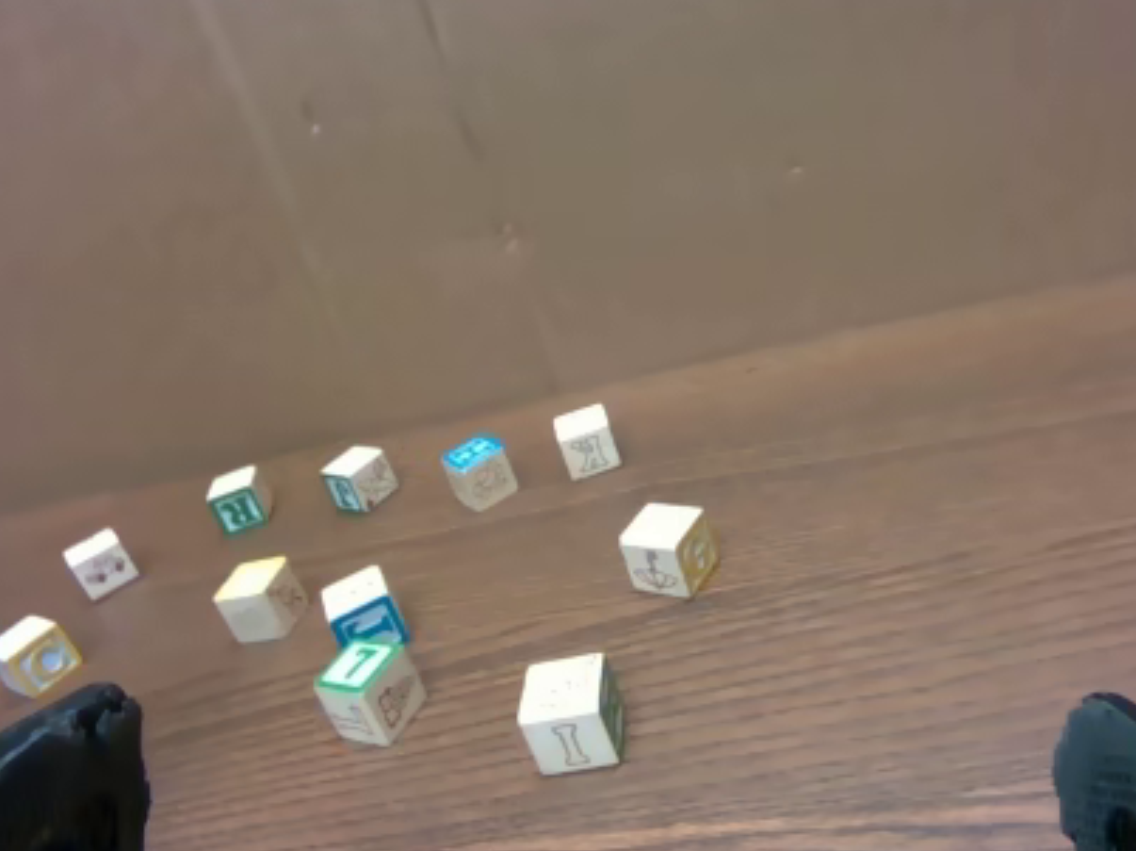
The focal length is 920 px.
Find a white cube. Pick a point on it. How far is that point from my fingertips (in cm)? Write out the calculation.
Where the fingertips would meet: pixel (620, 737), depth: about 9.5 cm
White cube: pixel (569, 711), depth: about 32.5 cm
Ahead = object depth - fingertip depth = 32.5 - 9.5 = 23.0 cm
Right of the fingertips: about -1.9 cm
Down from the fingertips: about 7.5 cm
Distance = sqrt(ahead^2 + right^2 + down^2) = sqrt(23.0^2 + (-1.9)^2 + 7.5^2) = 24.3 cm
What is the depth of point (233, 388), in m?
0.704
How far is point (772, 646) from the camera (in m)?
0.368
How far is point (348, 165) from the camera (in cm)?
60.9
